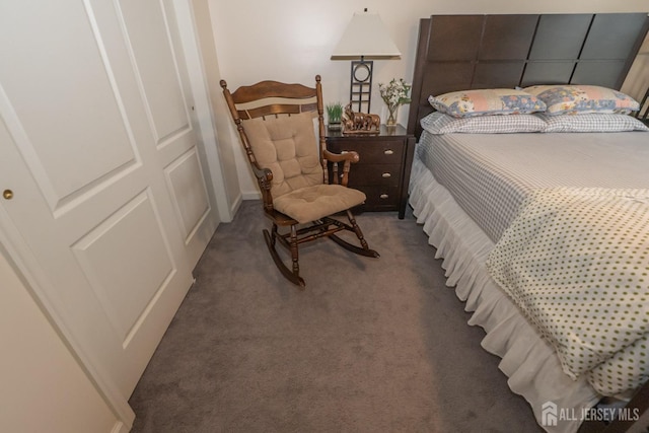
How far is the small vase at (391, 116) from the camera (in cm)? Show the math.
Endpoints: (393, 105), (390, 127)
Actual size: about 18.7 cm
Size in the image = sqrt((393 - 390)^2 + (127 - 105)^2) = 22 px
Focal length: about 290 px
Distance = focal length * actual size / size in the image = 290 * 18.7 / 22 = 246.5 cm
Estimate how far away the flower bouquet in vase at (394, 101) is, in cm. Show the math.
Endpoints: (394, 77), (394, 125)
Actual size: about 37.4 cm
Size in the image = 125 - 77 = 48 px
Distance = focal length * actual size / size in the image = 290 * 37.4 / 48 = 226.0 cm
